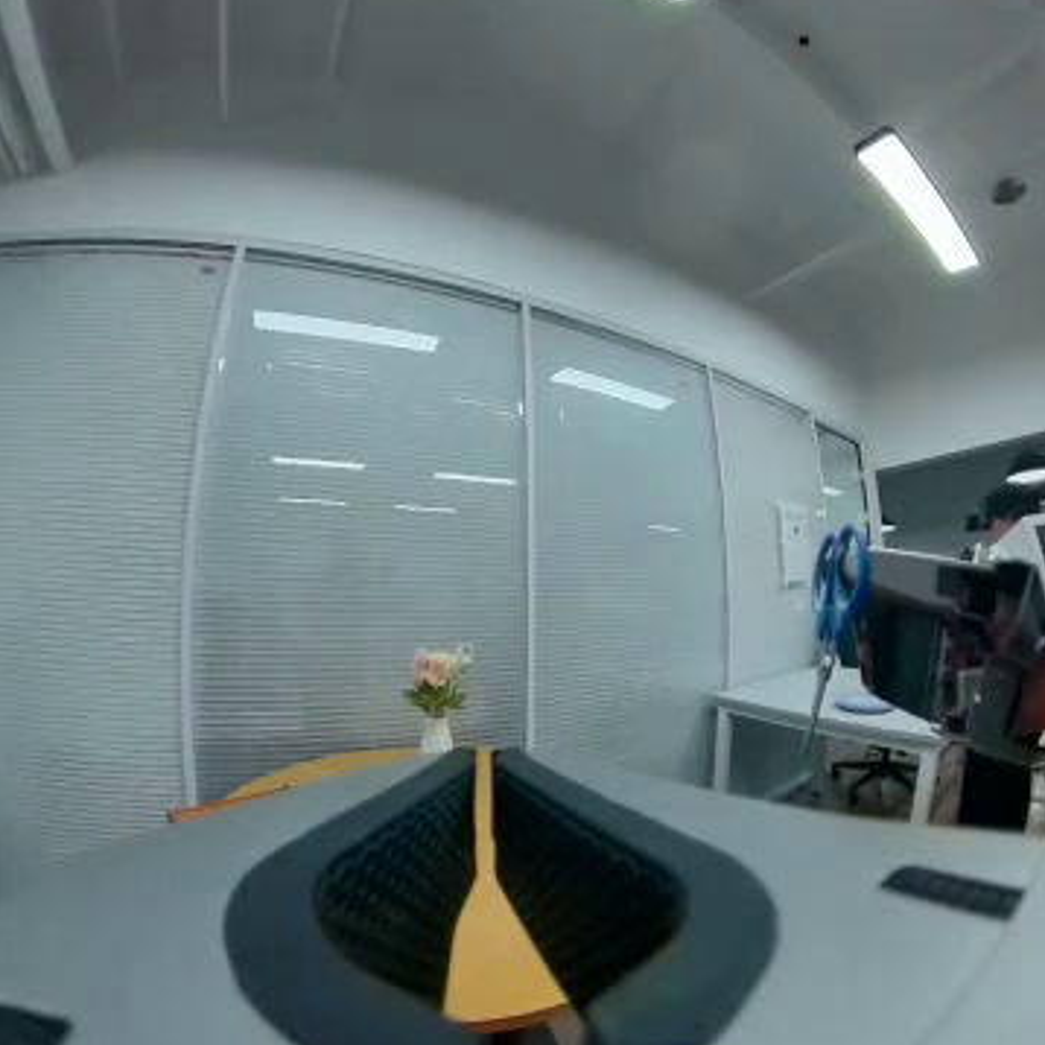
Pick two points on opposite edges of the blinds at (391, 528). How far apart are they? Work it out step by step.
True size ≈ 107.5 cm
Edge pixels: (197, 524), (526, 531)
Apparent size = √((526 − 197)² + (531 − 524)²) = 329 px
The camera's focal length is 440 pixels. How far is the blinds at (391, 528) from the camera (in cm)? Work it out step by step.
Distance = focal length × true size / apparent size = 440 × 107.5 / 329 = 143.8 cm
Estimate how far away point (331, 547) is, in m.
1.320
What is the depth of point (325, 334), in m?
1.379
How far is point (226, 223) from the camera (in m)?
1.257
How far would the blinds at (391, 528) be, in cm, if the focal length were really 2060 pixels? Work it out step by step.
Distance = focal length × true size / apparent size = 2060 × 107.5 / 329 = 673.1 cm
